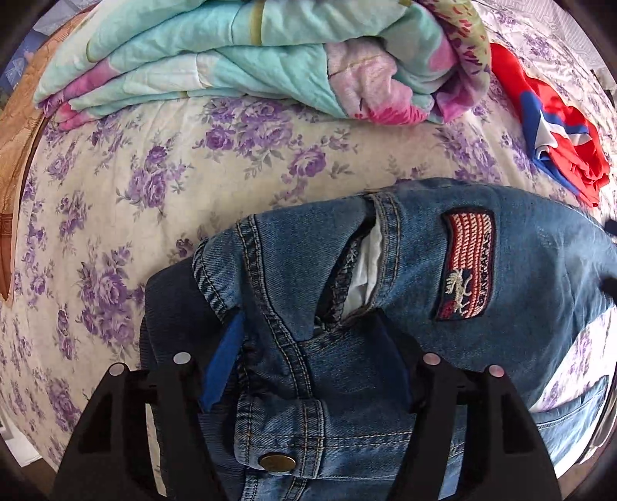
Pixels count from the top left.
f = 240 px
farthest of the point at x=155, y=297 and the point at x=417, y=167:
the point at x=417, y=167
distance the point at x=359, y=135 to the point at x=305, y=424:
17.1 centimetres
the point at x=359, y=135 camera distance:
14.5 centimetres
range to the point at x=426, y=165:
14.3 centimetres
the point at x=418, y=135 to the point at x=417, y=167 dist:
3.1 centimetres
